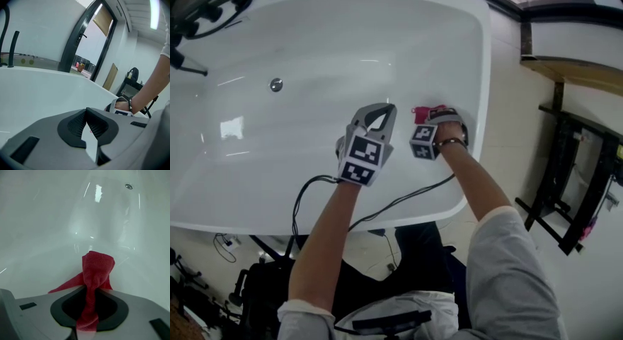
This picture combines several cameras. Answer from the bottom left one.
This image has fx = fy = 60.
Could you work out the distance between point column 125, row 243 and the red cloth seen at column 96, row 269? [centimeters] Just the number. 31.9
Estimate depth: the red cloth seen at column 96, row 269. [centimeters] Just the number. 10.3
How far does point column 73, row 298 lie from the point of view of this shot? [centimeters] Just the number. 7.1
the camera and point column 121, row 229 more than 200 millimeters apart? Yes
